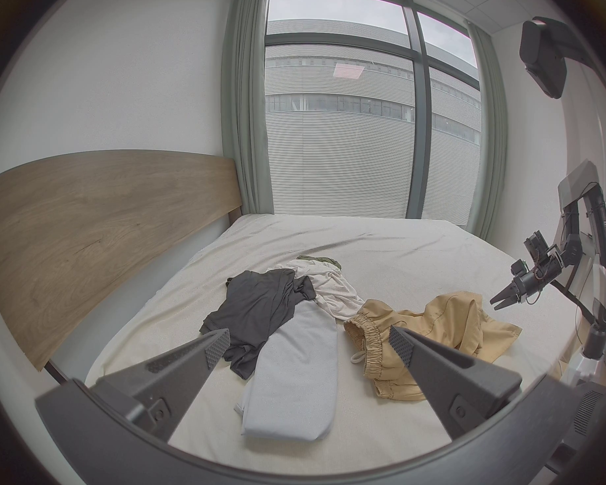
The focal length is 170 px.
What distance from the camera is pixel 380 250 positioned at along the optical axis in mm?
793

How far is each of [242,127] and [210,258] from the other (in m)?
1.02

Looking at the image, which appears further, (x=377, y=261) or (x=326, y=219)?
(x=326, y=219)

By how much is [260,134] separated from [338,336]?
1339 millimetres

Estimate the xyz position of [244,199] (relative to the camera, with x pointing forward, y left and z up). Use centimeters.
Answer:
(136.0, 48.3, 35.4)

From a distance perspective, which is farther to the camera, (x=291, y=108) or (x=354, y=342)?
(x=291, y=108)

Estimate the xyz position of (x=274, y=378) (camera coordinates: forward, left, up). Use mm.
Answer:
(254, 53, -243)

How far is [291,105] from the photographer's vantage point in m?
1.21

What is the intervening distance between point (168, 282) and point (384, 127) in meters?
1.84

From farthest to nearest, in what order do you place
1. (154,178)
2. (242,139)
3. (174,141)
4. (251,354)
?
(242,139) → (174,141) → (154,178) → (251,354)

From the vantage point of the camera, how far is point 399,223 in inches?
48.49

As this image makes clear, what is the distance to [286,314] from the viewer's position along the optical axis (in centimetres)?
40.3

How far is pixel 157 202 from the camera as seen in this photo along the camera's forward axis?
1.702 feet

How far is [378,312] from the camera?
12.68 inches

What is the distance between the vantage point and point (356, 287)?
54.5 cm

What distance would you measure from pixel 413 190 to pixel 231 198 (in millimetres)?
1608

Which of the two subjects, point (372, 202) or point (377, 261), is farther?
point (372, 202)

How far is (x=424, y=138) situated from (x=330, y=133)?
846 mm

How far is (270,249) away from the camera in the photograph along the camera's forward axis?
2.560 ft

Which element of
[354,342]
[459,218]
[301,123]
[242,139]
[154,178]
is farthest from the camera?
[459,218]

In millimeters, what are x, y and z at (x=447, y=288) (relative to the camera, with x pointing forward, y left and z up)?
(492, -522, -167)

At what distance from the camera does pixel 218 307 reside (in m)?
0.44

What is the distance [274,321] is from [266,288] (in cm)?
12.1
